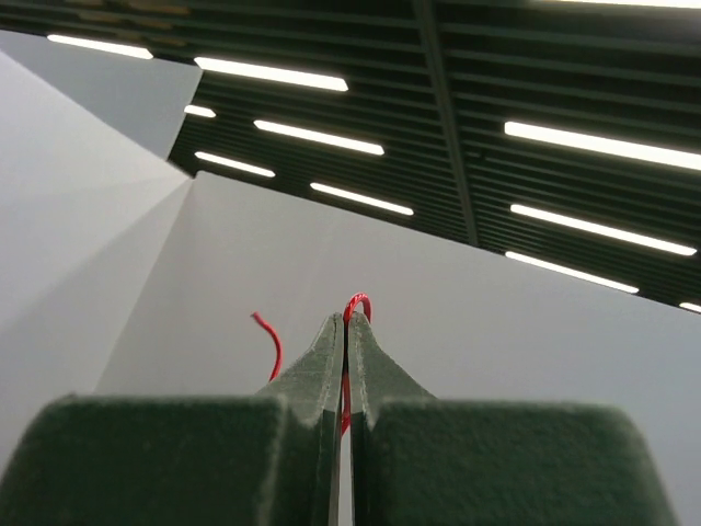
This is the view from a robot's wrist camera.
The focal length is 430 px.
How far back from the lens is point column 36, row 127? Answer in a sentence.
=> Measured from the camera, point column 36, row 127 is 28.4 inches away.
what's the gap in depth from point column 259, row 279 to point column 366, row 157
Answer in a sentence.
=> The distance from the camera to point column 366, row 157 exceeds that to point column 259, row 279 by 98.9 inches.
please estimate depth for point column 358, row 288
Answer in a sentence.
=> The estimated depth of point column 358, row 288 from the camera is 31.0 inches.
